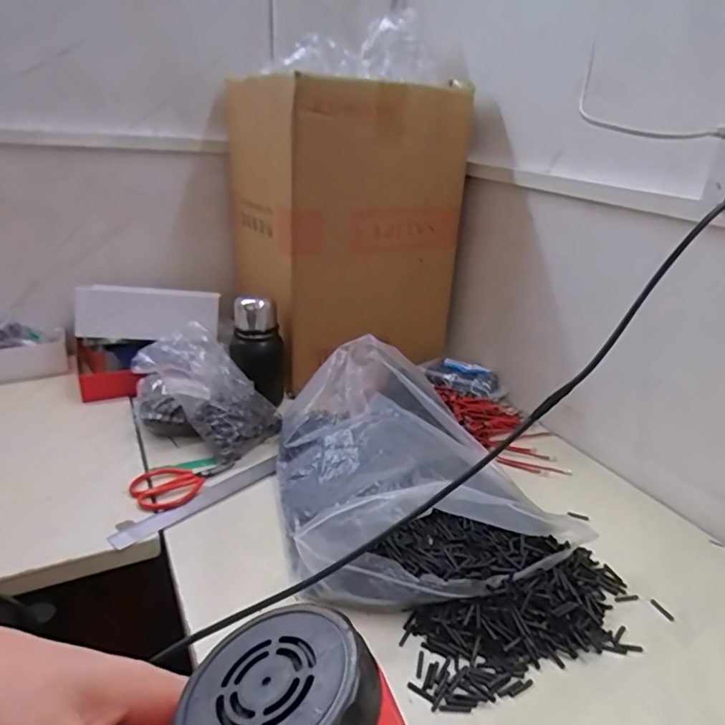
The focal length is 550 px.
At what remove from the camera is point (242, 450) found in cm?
75.1

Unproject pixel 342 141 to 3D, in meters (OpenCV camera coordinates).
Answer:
(-0.030, -0.324, 0.801)

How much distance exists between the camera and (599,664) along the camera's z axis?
0.49 meters

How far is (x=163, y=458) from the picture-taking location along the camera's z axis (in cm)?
76.3

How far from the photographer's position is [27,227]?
1135 millimetres

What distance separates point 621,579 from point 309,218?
23.60 inches

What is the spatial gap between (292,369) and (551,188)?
496 mm

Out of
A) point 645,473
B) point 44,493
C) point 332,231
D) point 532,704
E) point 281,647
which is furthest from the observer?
point 332,231

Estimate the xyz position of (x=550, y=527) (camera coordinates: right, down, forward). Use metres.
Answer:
(0.200, 0.176, 0.582)

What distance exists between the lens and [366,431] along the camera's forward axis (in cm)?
68.8

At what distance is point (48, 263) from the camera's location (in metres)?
1.26

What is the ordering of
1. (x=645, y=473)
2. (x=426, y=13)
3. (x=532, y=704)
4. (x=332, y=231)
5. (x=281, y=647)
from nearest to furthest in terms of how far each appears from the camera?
(x=281, y=647) < (x=532, y=704) < (x=645, y=473) < (x=332, y=231) < (x=426, y=13)

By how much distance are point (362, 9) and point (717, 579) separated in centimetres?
109.3

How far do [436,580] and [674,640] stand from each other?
0.761 ft

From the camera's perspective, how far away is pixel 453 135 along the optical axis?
2.855 feet

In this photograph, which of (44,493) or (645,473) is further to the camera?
(645,473)

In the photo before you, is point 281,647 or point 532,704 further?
point 532,704

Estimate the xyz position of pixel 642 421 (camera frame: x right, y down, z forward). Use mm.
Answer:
(370, 78, 723)

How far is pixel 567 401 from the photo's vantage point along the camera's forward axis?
0.81 meters

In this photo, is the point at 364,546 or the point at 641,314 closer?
the point at 364,546

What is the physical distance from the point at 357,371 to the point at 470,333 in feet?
1.05

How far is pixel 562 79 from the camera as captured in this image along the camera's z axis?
0.88 meters

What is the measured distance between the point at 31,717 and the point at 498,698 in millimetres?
370
